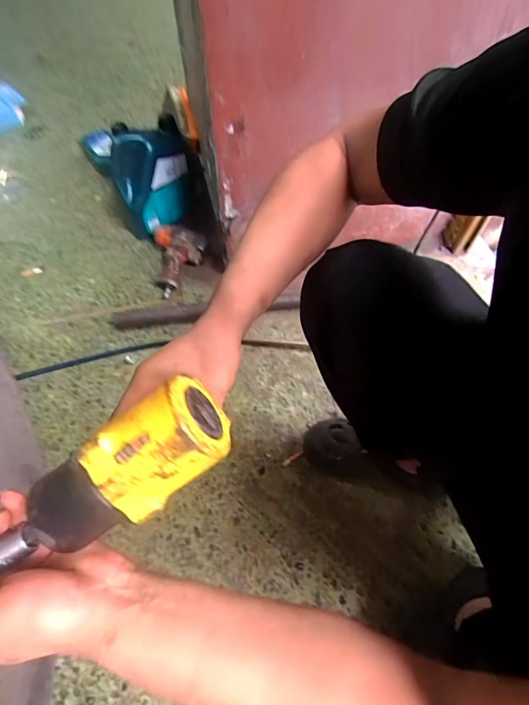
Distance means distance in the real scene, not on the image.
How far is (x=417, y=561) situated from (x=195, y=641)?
545mm

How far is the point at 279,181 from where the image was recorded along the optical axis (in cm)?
38.6

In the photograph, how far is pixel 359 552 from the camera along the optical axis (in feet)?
2.179

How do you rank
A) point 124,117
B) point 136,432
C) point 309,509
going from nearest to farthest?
point 136,432 → point 309,509 → point 124,117

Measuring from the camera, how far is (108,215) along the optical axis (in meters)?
1.105

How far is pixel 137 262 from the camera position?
3.343 feet

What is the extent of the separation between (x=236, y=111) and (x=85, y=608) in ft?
2.428

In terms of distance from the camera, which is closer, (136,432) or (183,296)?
(136,432)

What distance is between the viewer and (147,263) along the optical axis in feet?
3.306

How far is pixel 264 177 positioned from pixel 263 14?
26.1 cm

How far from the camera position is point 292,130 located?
0.738 m

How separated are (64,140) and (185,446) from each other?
1405 millimetres

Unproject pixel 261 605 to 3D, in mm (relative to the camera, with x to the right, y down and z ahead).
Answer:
(-2, 193, 280)

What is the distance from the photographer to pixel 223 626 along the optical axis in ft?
0.860

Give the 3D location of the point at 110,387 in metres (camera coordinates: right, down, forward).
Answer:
(-0.344, 0.079, 0.823)

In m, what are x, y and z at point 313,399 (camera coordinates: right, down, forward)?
(0.109, 0.104, 0.814)

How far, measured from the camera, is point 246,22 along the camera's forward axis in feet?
2.076

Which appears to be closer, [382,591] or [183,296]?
[382,591]

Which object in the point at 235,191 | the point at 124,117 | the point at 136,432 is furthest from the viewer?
the point at 124,117

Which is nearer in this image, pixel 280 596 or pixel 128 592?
pixel 128 592

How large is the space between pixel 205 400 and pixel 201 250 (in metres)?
0.775

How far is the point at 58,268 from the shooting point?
3.258 ft

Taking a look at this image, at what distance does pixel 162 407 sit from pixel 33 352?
768 millimetres
